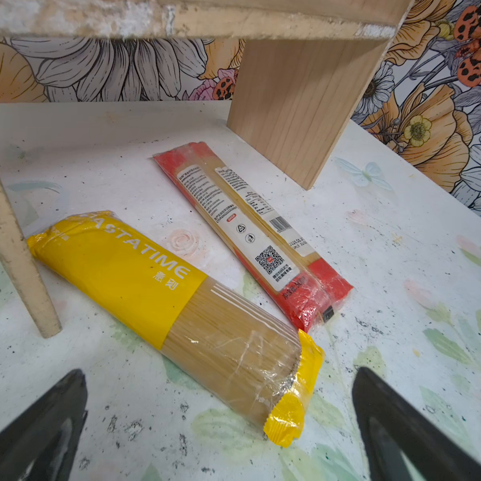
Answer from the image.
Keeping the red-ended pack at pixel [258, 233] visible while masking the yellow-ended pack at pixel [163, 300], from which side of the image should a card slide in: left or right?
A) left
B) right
A
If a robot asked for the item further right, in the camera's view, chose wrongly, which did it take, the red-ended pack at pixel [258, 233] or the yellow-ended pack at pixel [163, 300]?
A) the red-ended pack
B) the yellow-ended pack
B
